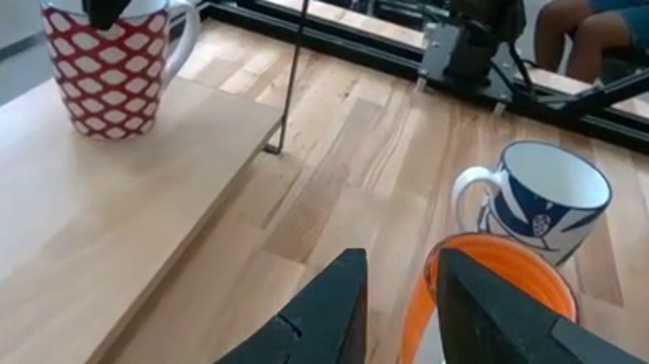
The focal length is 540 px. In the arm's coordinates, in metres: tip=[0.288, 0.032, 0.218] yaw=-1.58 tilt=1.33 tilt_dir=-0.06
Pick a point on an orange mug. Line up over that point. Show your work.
Orange mug: at (505, 257)
Going straight down, the gripper lands: below the picture
Gap right in the picture ≈ 0.105 m
Gap up in the picture ≈ 0.165 m
Picture right, in the arm's axes = (cos(yaw), sin(yaw)) = (cos(-1.58), sin(-1.58)) = (-0.009, -1.000)
Picture up, in the arm's axes = (-sin(yaw), cos(yaw)) = (1.000, -0.009)
Move = gap right × picture right + gap up × picture up = 0.105 × (-0.009, -1.000) + 0.165 × (1.000, -0.009) = (0.164, -0.106) m
Goal = tip + move = (0.288, 0.032) + (0.164, -0.106) = (0.452, -0.074) m
Length of the move = √(0.164² + (-0.106)²) = 0.195 m
Lined up before moving (within 0.02 m)? 0.195 ≥ 0.02, so no
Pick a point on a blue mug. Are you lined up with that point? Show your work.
Blue mug: at (545, 202)
Going straight down, the gripper lands: below the picture
Gap right in the picture ≈ 0.145 m
Gap up in the picture ≈ 0.220 m
Picture right, in the arm's axes = (cos(yaw), sin(yaw)) = (cos(-1.58), sin(-1.58)) = (-0.009, -1.000)
Picture up, in the arm's axes = (-sin(yaw), cos(yaw)) = (1.000, -0.009)
Move = gap right × picture right + gap up × picture up = 0.145 × (-0.009, -1.000) + 0.220 × (1.000, -0.009) = (0.219, -0.147) m
Goal = tip + move = (0.288, 0.032) + (0.219, -0.147) = (0.507, -0.115) m
Length of the move = √(0.219² + (-0.147)²) = 0.264 m
Lined up (within 0.02 m)? 0.264 ≥ 0.02, so no
